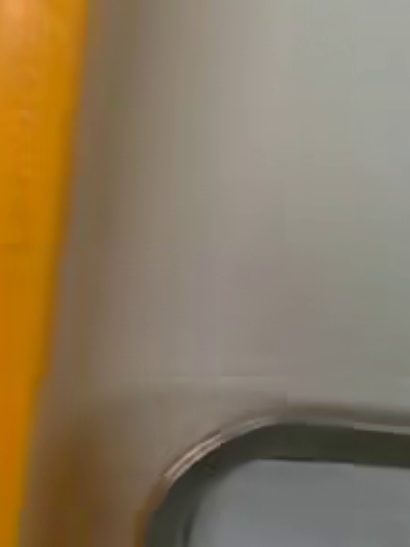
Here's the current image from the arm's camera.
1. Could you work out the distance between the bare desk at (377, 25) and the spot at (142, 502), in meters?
about 0.150 m
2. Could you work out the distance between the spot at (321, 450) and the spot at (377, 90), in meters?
about 0.099 m
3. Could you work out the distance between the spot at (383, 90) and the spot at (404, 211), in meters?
about 0.034 m
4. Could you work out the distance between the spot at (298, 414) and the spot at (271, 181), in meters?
about 0.069 m
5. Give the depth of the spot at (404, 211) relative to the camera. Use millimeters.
about 238 mm
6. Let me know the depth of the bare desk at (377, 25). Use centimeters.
about 22.8 cm
